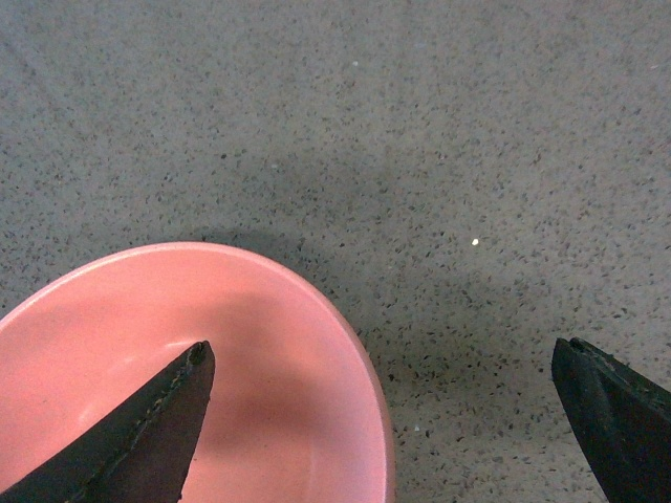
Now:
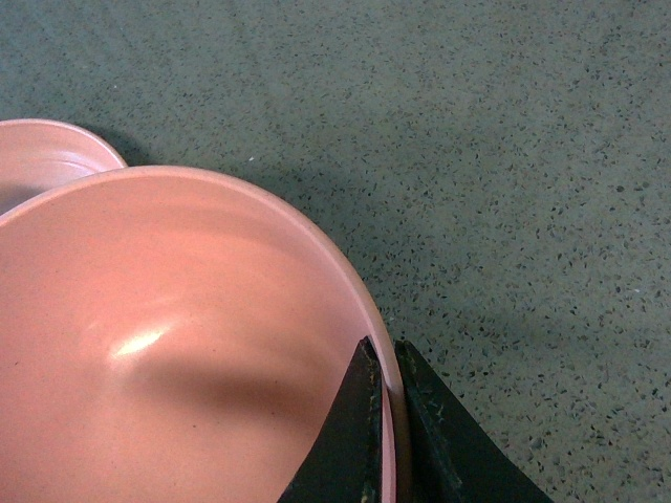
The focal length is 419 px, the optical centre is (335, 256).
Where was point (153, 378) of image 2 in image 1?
out of view
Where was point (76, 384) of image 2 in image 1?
out of view
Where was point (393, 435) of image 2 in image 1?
on the gripper
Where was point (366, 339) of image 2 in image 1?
on the gripper
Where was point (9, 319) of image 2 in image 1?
out of view
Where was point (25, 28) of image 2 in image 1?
out of view
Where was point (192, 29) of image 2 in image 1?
out of view
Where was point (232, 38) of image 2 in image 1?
out of view
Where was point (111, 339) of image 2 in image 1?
out of view
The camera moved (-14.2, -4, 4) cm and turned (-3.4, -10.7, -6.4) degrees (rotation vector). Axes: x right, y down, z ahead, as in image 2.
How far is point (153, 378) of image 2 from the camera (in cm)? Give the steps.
Same point in image 1: out of view, so can't triangulate
Estimated depth ≈ 14.0 cm
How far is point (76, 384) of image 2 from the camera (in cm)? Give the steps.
Same point in image 1: out of view, so can't triangulate
Estimated depth ≈ 13.5 cm
